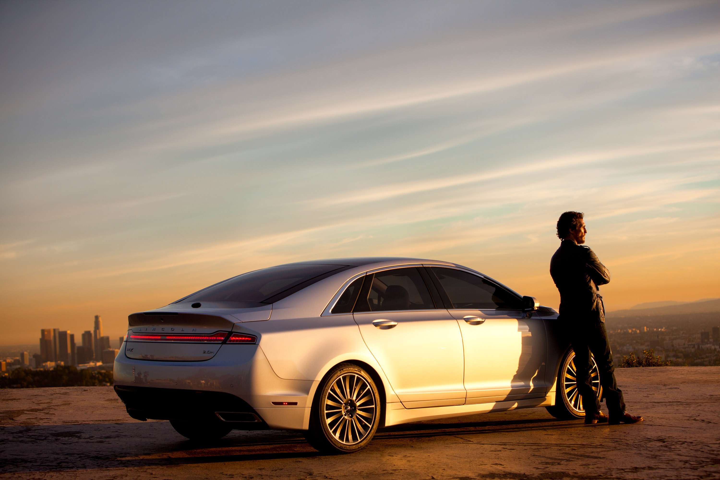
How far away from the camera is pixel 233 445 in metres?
6.76

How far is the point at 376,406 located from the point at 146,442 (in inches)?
94.7

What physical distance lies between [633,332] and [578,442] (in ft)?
89.0

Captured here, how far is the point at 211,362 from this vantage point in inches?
214

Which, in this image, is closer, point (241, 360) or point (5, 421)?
point (241, 360)

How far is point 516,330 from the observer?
23.9 feet

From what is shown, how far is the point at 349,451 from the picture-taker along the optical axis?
5.91 m

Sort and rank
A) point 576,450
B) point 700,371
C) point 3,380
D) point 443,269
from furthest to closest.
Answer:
point 3,380
point 700,371
point 443,269
point 576,450

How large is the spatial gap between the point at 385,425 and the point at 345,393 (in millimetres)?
572

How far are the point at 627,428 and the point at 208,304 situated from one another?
14.1 feet

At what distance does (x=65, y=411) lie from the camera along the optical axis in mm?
9320

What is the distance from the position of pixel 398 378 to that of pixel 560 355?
7.49 ft

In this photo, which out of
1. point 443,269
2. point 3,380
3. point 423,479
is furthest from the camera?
point 3,380

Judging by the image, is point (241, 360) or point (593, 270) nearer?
point (241, 360)

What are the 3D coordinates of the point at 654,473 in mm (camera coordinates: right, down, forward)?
(2057, 1631, 5004)

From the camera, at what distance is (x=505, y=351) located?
7121 mm

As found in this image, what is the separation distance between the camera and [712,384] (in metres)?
11.3

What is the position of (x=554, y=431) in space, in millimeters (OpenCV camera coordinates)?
(1913, 1887, 7066)

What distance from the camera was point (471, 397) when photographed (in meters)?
6.80

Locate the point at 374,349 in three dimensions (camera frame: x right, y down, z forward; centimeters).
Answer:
(12, 93, 608)

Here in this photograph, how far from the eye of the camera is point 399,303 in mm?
6582

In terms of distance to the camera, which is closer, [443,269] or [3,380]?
[443,269]

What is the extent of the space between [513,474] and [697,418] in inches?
140
